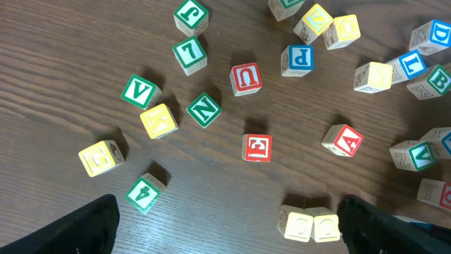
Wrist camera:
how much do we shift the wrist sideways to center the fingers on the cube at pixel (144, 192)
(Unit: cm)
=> 8.8 centimeters left
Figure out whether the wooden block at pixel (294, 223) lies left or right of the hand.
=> Right
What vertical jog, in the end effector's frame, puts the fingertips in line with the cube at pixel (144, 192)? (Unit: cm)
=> 10.0 centimeters down
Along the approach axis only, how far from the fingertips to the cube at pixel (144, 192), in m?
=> 0.119 meters
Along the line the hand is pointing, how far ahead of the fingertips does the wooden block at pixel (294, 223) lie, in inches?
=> 4.5 inches
